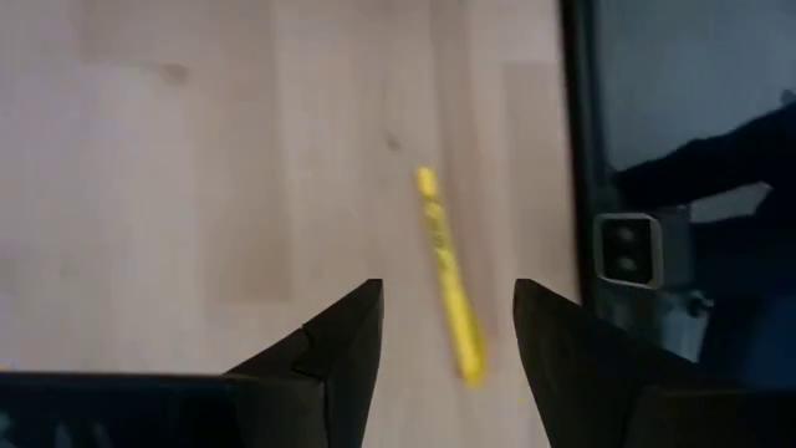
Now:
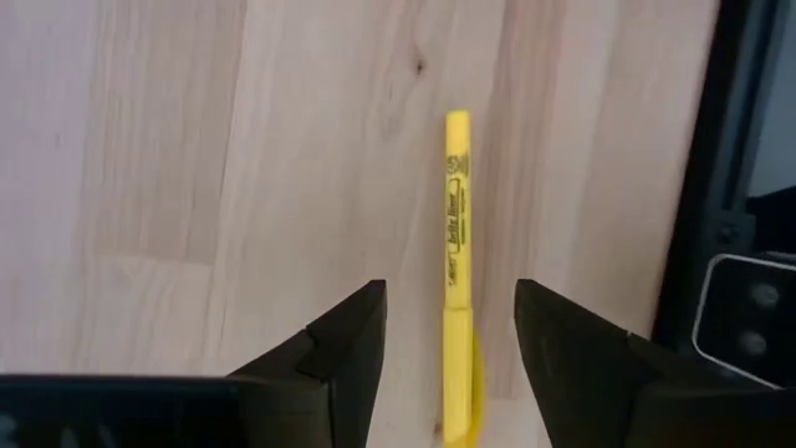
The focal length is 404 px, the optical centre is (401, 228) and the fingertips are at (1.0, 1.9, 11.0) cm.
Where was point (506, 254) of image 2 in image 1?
[474, 247]
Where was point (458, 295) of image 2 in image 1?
[449, 277]
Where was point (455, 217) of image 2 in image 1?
[439, 232]
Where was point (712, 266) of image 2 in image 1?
[597, 224]
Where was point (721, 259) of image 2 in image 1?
[602, 220]
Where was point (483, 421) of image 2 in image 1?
[485, 356]
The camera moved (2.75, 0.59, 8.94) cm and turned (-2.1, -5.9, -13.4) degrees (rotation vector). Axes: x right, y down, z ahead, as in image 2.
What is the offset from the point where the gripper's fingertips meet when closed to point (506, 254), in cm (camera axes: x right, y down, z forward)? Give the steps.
In image 1: (474, 247)
Lens distortion: small
With the camera's turn undone = (474, 247) rotated by (2.1, 5.9, 13.4) degrees = (513, 254)
Shift in x = 513 − 506 = 7 px, too small to triangulate
Estimated depth ≈ 17.2 cm
Right of the camera = (x − centre x) × depth ÷ focal length = (506 − 401) × 17.2 ÷ 404 = 4.5 cm
Down from the camera = (y − centre y) × depth ÷ focal length = (254 − 228) × 17.2 ÷ 404 = 1.1 cm
Offset = (right, down, depth) − fingertips = (4.5, 1.1, 17.2) − (1.0, 1.9, 11.0) = (3.5, -0.8, 6.2) cm
Between the fingers? no
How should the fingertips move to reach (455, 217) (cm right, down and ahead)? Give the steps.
In image 1: (439, 232)
Lens distortion: small
With the camera's turn undone = (439, 232) rotated by (2.1, 5.9, 13.4) degrees = (481, 231)
Shift in x = 481 − 455 = 26 px
Pixels from centre = 481 − 401 = 80 px
Depth = (focal length × move right − pixels from centre × move ahead) ÷ shift = (404 × 2.75 − 80 × 8.94) ÷ 26 = (1111 − 715.2) ÷ 26 = 395.8 ÷ 26 = 15.2 cm
Right of the camera = (x − centre x) × depth ÷ focal length = (455 − 401) × 15.2 ÷ 404 = 2.0 cm
Down from the camera = (y − centre y) × depth ÷ focal length = (217 − 228) × 15.2 ÷ 404 = -0.4 cm
Offset = (right, down, depth) − fingertips = (2.0, -0.4, 15.2) − (1.0, 1.9, 11.0) = (1.0, -2.3, 4.2) cm
Between the fingers? no
